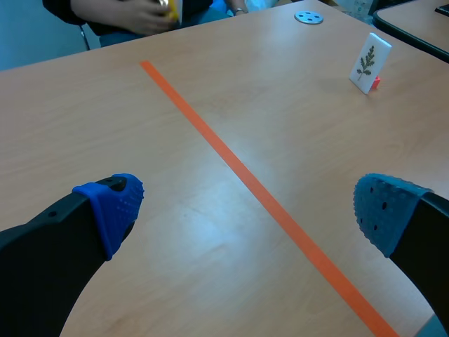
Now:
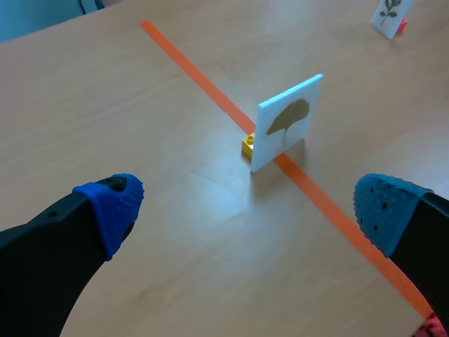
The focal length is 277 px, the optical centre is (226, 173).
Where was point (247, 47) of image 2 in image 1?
[238, 91]
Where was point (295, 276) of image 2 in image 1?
[272, 310]
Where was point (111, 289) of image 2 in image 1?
[88, 316]
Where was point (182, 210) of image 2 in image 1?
[166, 239]
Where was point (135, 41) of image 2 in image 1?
[135, 78]
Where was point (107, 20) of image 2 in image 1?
[110, 56]
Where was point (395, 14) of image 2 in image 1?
[369, 72]
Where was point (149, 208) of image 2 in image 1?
[134, 236]
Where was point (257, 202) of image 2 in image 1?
[238, 235]
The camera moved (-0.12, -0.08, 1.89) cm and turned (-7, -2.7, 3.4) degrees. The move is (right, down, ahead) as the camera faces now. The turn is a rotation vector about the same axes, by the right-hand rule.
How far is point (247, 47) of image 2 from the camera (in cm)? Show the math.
In image 1: (238, 91)
Lens distortion: small
With the camera's turn undone = (238, 91) rotated by (7, 2.7, -3.4) degrees = (246, 51)
Parallax in y = 51 - 47 = 4 px, too small to triangulate
Estimated depth ≈ 43.7 cm
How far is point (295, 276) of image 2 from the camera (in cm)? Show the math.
In image 1: (272, 310)
Lens distortion: small
With the camera's turn undone = (272, 310) rotated by (7, 2.7, -3.4) degrees = (290, 268)
Parallax in y = 268 - 276 = -8 px, too small to triangulate
Estimated depth ≈ 27.0 cm
